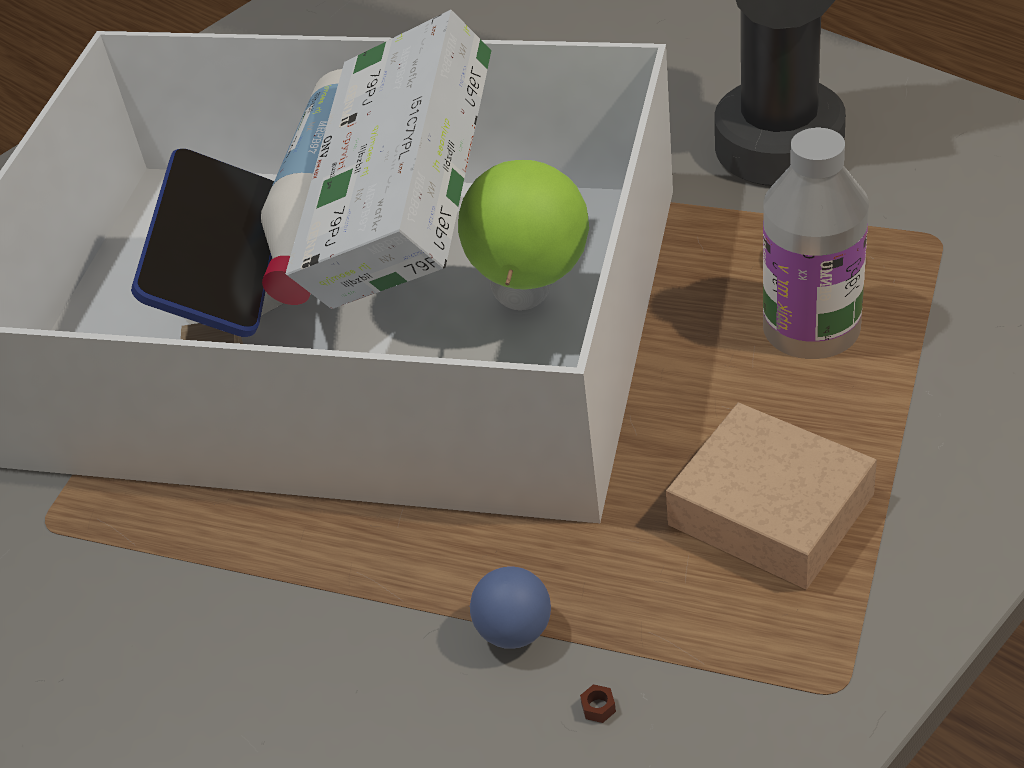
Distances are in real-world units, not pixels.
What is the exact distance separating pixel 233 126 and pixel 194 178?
12.9cm

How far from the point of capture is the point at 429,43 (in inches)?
36.61

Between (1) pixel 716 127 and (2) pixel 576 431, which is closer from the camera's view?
(2) pixel 576 431

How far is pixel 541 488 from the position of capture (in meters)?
0.87

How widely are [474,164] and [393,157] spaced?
21.4 cm

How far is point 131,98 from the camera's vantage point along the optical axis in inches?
44.10

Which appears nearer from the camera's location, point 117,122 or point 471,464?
point 471,464

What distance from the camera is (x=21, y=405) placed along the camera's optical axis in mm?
915

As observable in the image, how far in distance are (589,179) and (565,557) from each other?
1.067ft

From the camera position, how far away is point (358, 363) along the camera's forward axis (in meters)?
0.83

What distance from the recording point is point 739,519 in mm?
832

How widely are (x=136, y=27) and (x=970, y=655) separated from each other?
2.12 metres

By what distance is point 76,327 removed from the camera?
41.22 inches

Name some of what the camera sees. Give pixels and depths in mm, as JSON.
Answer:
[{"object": "box", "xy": [391, 163], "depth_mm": 887}, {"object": "bottle", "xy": [814, 250], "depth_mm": 892}]

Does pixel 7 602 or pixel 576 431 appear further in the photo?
pixel 7 602

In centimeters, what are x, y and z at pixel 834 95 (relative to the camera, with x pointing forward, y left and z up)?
(108.3, -22.4, 20.1)

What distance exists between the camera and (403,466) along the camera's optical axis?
88.1cm

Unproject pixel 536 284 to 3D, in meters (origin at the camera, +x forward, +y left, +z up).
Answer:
(0.941, -0.015, 0.060)
